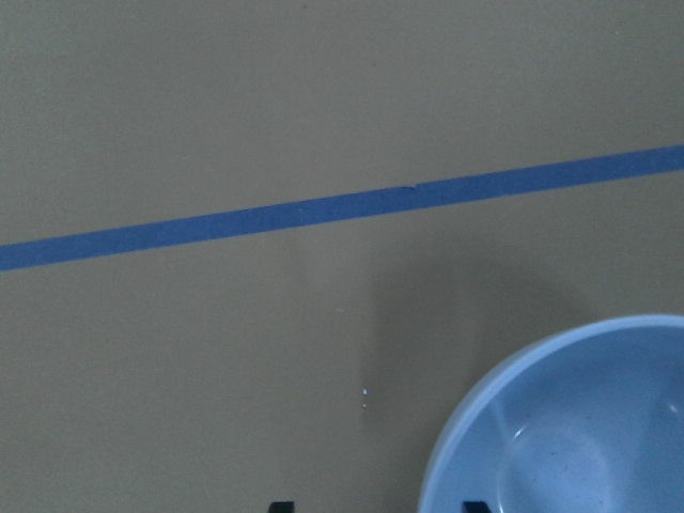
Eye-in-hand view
The spot at 266,104: more than 30 centimetres from the lens or not?
(A) No (B) Yes
Answer: A
Estimate how far from the lens the spot at 592,430 is.
(A) 18.2 centimetres (B) 10.5 centimetres
Answer: A
Estimate the real-world distance between the spot at 191,425 and the spot at 19,324.
(A) 4.4 centimetres (B) 23.2 centimetres (C) 13.3 centimetres (D) 7.6 centimetres
Answer: D
Work out how far the spot at 41,420 is from the camera's viewpoint.
(A) 11.2 centimetres (B) 18.7 centimetres
Answer: B
